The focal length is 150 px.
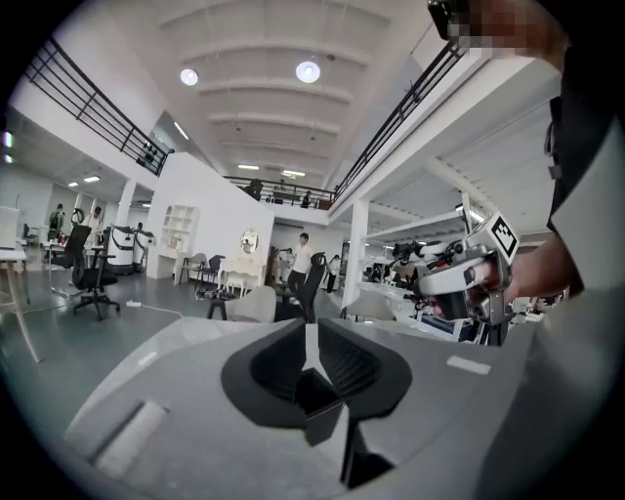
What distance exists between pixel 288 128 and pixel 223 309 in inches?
273.54

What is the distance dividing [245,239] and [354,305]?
3.090 meters

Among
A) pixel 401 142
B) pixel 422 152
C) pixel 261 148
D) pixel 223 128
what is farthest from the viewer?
pixel 261 148

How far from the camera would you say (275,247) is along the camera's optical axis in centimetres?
556.7

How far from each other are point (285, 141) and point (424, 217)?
6547mm

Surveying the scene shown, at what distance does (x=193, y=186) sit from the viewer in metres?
3.333

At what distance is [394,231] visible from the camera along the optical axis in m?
1.916

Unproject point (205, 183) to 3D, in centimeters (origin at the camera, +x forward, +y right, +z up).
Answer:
(341.4, -298.9, 180.0)

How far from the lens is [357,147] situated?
4.661 meters

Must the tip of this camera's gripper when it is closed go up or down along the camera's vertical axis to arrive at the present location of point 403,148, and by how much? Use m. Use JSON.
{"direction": "up", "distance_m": 1.351}

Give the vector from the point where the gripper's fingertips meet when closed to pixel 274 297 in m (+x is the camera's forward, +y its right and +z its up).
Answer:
(0.910, -0.279, -0.311)

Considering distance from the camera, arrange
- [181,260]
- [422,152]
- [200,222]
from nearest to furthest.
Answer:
[422,152], [181,260], [200,222]

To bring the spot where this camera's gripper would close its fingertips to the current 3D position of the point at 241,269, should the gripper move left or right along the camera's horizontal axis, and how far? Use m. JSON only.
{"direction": "left", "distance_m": 1.614}

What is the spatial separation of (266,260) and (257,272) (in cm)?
51.6

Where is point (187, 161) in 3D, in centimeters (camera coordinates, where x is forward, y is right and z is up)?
(332.4, -379.5, 262.0)

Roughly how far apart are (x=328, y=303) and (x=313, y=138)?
6.659 m

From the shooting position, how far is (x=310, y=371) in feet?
0.746

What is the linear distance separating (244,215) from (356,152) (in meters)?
4.639

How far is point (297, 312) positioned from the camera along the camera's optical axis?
5.316 ft

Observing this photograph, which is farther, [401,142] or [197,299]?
[197,299]

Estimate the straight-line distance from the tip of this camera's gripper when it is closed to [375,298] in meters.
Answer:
1.627

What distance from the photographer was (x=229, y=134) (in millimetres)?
5406

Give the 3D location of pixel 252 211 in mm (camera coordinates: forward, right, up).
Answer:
(3657, -1571, 942)

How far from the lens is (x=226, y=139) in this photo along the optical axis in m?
5.703

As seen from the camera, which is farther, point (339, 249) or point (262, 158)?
point (262, 158)

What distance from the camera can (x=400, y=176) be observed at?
73.48 inches

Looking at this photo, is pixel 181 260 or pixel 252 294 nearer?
pixel 252 294
